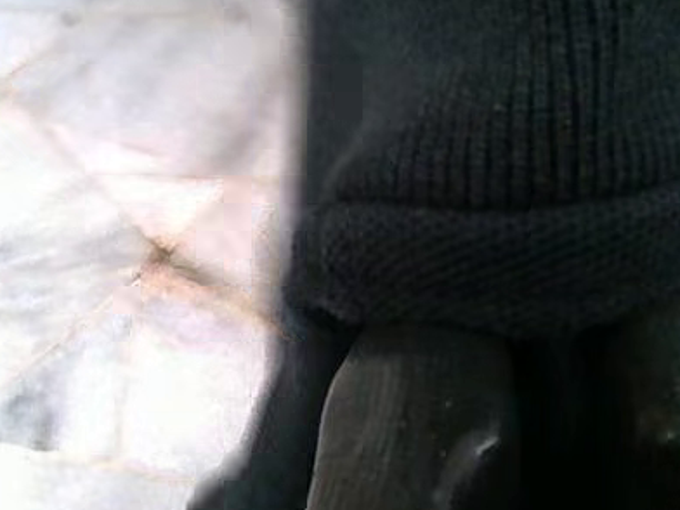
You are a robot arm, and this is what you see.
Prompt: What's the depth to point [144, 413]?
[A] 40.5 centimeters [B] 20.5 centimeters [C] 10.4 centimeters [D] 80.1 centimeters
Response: [D]

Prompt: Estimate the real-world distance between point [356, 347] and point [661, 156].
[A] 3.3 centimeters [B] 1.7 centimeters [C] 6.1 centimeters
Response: [A]

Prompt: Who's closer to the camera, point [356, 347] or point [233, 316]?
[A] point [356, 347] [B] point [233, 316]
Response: [A]

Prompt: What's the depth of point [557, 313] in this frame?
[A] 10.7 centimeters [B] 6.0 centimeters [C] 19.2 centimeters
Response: [B]

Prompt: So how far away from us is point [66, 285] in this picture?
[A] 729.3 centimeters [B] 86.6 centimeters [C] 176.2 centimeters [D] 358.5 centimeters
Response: [B]

